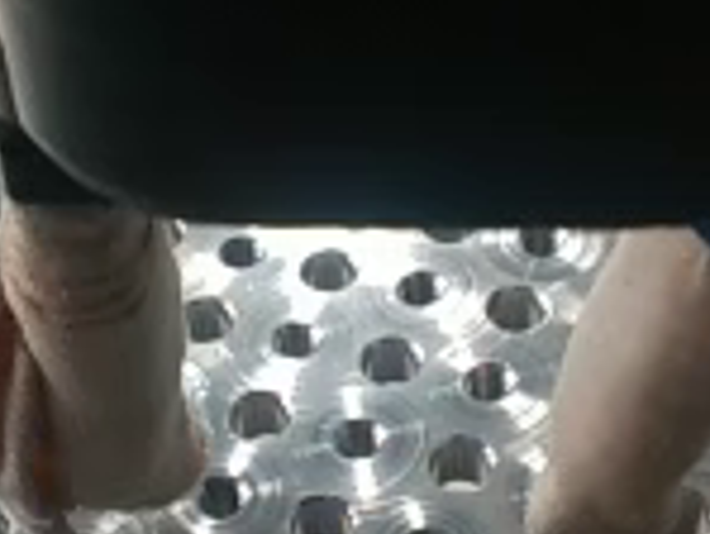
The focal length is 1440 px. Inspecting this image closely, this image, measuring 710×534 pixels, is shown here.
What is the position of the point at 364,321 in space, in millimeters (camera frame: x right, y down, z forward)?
(1, 8, 206)

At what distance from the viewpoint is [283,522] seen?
183mm

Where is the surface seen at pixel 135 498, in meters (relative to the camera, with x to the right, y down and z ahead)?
(-0.023, 0.024, 0.151)

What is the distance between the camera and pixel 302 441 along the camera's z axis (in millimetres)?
192

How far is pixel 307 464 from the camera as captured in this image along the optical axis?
189 millimetres

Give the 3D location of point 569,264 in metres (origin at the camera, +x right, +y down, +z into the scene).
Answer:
(0.031, 0.000, 0.211)

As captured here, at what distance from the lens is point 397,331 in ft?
0.671

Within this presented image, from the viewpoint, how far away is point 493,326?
0.204m

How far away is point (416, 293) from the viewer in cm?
21.0

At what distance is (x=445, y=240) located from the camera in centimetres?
21.5

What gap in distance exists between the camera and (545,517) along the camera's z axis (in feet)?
0.557

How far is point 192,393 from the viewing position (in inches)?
7.85
